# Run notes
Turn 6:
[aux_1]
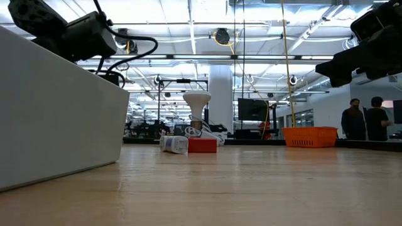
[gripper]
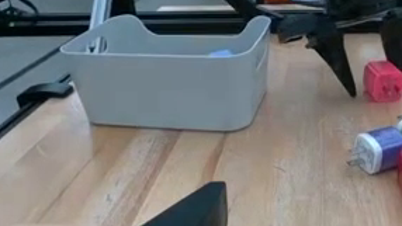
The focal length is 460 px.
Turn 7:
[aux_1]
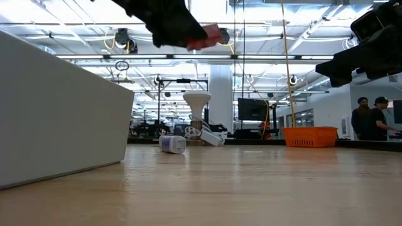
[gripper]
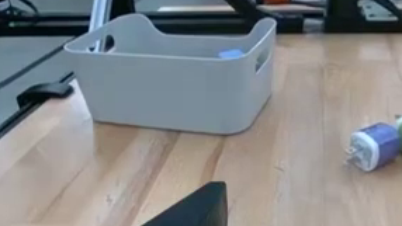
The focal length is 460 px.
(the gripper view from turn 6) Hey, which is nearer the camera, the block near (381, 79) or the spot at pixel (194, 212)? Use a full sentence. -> Of the block near (381, 79) and the spot at pixel (194, 212), the one in front from the camera's view is the spot at pixel (194, 212).
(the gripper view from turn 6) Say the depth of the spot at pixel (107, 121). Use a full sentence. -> The photo places the spot at pixel (107, 121) at a depth of 505 mm.
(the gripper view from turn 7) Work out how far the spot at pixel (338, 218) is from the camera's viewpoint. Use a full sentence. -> Along the camera's viewing axis, the spot at pixel (338, 218) is 324 mm out.
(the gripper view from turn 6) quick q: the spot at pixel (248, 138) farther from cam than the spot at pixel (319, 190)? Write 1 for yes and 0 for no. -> 1
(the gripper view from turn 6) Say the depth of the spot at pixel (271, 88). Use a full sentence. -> The estimated depth of the spot at pixel (271, 88) from the camera is 550 mm.
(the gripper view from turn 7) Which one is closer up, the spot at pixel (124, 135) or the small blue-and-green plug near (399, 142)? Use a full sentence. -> Weighing the spot at pixel (124, 135) against the small blue-and-green plug near (399, 142) for camera distance, the nearer is the small blue-and-green plug near (399, 142).
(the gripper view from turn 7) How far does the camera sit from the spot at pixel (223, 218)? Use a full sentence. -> Looking through the camera, the spot at pixel (223, 218) is about 97 mm away.
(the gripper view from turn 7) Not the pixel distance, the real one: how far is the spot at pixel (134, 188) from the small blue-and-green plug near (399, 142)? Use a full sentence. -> The distance of the spot at pixel (134, 188) from the small blue-and-green plug near (399, 142) is about 227 mm.
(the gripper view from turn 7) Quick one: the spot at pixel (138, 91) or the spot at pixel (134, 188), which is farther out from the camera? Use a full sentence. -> Out of the spot at pixel (134, 188) and the spot at pixel (138, 91), the one further from the camera is the spot at pixel (138, 91).
